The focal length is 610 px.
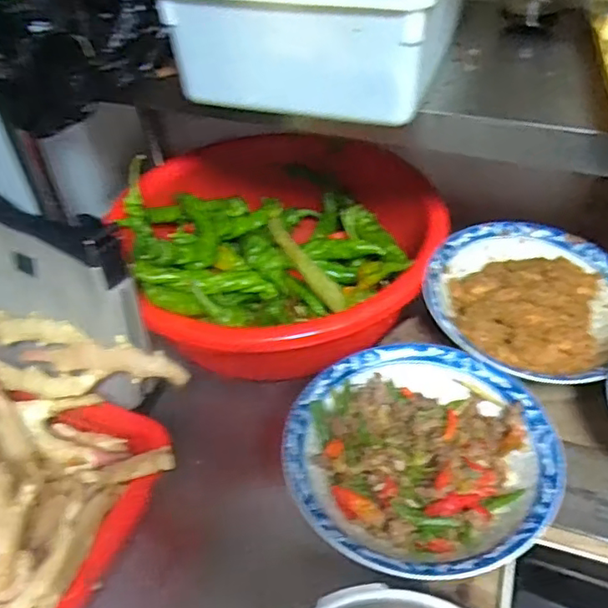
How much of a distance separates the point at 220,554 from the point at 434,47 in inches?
19.92

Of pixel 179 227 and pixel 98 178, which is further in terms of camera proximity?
pixel 98 178

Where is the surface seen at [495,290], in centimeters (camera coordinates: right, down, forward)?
(19.7, -1.4, 62.2)

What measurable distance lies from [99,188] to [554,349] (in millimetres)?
763

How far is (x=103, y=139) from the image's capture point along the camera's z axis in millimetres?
976

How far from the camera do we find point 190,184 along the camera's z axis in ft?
2.780

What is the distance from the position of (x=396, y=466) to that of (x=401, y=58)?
31.9 centimetres

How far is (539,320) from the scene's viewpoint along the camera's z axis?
1.932 feet

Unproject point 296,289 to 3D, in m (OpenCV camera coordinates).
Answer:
(-0.009, -0.017, 0.693)

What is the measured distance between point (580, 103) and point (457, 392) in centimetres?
28.6

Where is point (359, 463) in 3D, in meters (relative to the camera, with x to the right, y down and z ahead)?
(0.045, 0.129, 0.489)

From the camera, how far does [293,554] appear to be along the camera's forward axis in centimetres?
60.3

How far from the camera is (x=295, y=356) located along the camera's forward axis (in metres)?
0.646

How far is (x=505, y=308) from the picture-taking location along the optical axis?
0.597 m

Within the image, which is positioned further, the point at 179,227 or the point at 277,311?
the point at 179,227

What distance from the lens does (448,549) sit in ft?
1.505

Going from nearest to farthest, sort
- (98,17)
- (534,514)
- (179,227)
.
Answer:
1. (534,514)
2. (98,17)
3. (179,227)

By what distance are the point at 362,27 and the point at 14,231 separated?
15.03 inches

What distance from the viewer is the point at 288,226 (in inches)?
34.42

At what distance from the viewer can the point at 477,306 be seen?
1.980ft

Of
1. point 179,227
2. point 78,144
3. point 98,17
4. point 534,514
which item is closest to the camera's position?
point 534,514

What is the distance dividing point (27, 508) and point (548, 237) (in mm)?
571

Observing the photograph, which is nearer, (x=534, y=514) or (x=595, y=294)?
(x=534, y=514)
